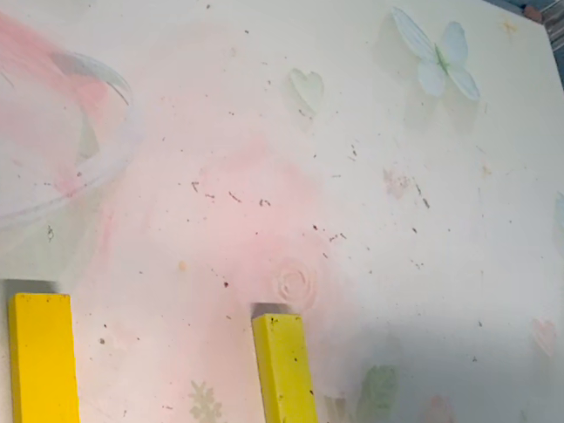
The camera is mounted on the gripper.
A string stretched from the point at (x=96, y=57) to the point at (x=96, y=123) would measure 4.3 centimeters.
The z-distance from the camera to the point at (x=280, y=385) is 34.9 centimeters.
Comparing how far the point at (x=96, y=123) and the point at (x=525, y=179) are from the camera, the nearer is the point at (x=96, y=123).
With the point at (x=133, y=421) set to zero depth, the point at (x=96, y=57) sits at 6.6 centimeters.
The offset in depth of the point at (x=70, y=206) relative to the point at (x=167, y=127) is -6.5 centimeters.
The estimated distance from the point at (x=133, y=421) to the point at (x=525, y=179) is 47.2 centimeters.
